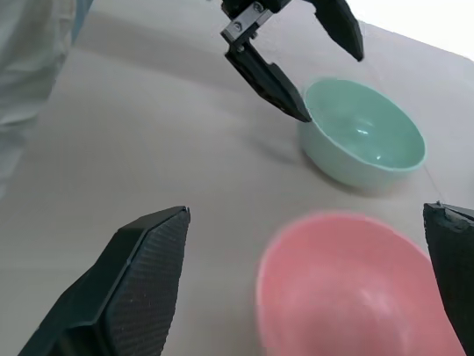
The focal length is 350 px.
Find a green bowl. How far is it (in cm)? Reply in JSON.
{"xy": [360, 138], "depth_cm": 37.8}
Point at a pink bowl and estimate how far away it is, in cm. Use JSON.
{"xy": [352, 318], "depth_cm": 23.9}
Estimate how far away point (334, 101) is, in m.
0.36
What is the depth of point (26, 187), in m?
0.23
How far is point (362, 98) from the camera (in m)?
0.38
